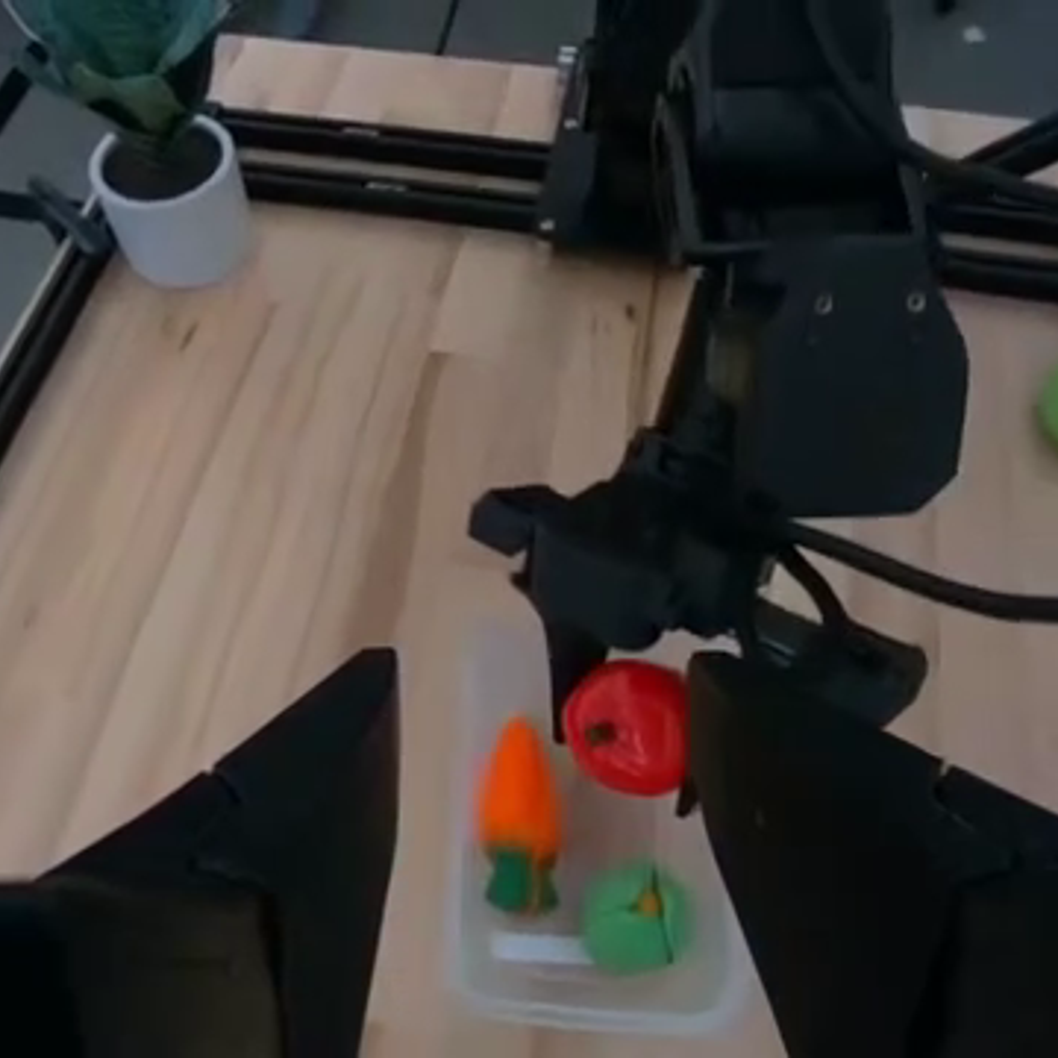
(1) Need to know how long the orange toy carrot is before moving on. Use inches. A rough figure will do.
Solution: About 4 inches.
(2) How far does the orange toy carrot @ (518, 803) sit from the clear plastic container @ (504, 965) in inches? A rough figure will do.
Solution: About 3 inches.
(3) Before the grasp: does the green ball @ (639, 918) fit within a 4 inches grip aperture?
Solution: Yes.
